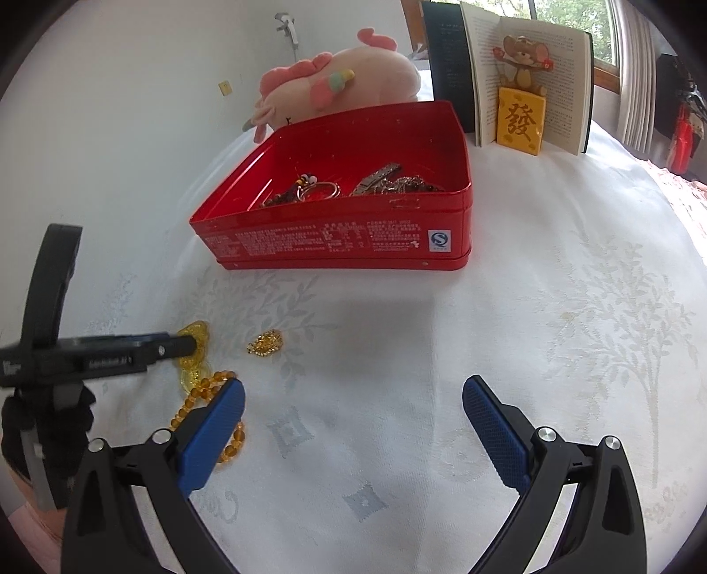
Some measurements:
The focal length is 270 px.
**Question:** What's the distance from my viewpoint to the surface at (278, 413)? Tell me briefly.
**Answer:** 0.162 m from the camera.

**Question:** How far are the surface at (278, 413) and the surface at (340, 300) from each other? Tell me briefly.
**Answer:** Best guess: 0.093 m.

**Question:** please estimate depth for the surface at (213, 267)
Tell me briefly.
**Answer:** About 0.277 m.

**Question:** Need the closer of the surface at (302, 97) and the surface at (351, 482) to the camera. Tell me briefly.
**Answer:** Going with the surface at (351, 482).

